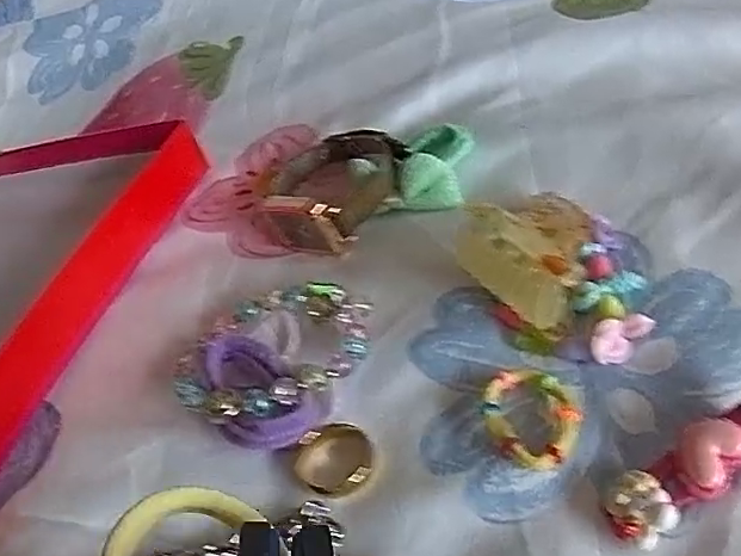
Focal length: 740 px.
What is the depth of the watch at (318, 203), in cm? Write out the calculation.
Physical span ≈ 6.1 cm
Endpoints: (272, 235), (404, 147)
Span in pixels = √((404 − 272)² + (235 − 147)²) = 159 px
Distance from the camera = focal length × physical span / span in pixels = 740 × 6.1 / 159 = 28.4 cm
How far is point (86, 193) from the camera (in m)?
0.365
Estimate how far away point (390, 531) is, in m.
0.188
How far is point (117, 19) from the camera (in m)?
0.470
